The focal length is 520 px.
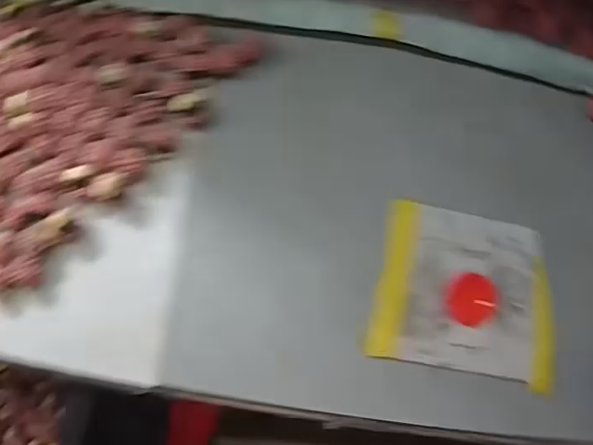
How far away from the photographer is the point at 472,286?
0.935 ft

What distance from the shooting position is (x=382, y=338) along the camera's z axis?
0.280 metres

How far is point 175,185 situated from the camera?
307mm

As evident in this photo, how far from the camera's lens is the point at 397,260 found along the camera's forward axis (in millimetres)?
290

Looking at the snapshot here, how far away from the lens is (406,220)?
0.297m

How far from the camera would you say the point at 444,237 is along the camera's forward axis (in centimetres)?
29.2

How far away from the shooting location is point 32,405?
1.373 feet

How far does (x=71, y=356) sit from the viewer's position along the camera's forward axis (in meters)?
0.282
